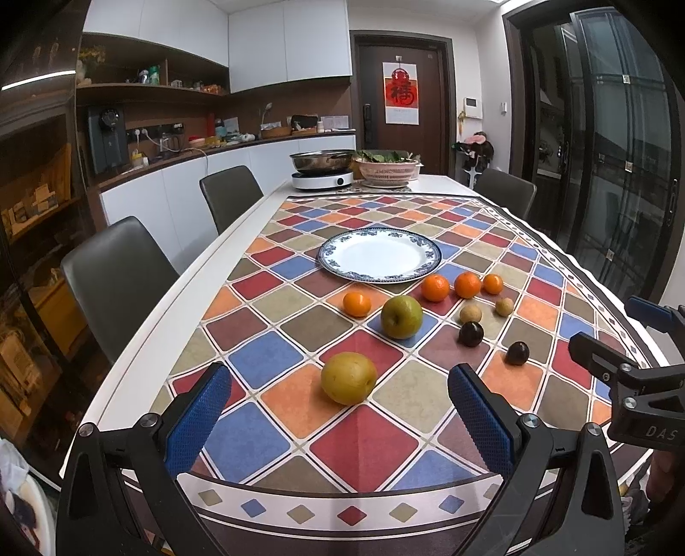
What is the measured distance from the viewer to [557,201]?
1.258 meters

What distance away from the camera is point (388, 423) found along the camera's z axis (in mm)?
207

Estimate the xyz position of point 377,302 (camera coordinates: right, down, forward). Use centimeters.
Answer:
(5.1, 1.6, 35.7)

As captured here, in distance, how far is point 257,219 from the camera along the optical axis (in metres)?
0.714

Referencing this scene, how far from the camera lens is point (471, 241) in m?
0.515

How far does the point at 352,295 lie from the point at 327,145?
77.13 inches

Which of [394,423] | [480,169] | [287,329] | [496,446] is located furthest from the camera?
[480,169]

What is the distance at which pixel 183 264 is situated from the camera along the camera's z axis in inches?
44.67

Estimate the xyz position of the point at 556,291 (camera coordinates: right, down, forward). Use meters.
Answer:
(0.380, 0.002, 0.346)

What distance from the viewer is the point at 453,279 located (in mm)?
396

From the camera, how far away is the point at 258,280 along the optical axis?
42.5cm

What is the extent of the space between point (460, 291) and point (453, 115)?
2424 millimetres

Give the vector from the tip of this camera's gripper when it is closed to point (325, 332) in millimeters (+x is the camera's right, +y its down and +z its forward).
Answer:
(-17, 16, 182)

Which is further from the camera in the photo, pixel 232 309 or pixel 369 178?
pixel 369 178

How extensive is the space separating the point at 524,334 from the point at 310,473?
0.297 meters

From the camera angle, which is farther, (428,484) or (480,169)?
(480,169)

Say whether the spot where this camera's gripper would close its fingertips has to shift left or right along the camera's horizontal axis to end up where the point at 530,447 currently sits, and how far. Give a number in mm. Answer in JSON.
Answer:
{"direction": "right", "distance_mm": 53}

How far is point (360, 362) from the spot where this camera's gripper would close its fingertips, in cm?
9.1

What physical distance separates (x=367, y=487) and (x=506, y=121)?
241.5cm

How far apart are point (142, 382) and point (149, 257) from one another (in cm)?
65.2

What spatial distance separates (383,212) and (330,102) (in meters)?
1.892

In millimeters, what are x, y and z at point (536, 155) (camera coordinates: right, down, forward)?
(1558, -1066, 1439)

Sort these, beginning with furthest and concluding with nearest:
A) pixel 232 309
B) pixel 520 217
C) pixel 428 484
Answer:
pixel 520 217 → pixel 232 309 → pixel 428 484

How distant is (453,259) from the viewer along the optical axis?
0.448 meters

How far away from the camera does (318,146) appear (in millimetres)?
1895

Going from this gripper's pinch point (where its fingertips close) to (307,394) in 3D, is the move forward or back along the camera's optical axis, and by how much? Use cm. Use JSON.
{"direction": "forward", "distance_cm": 10.8}

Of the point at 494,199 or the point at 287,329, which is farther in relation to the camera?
the point at 494,199
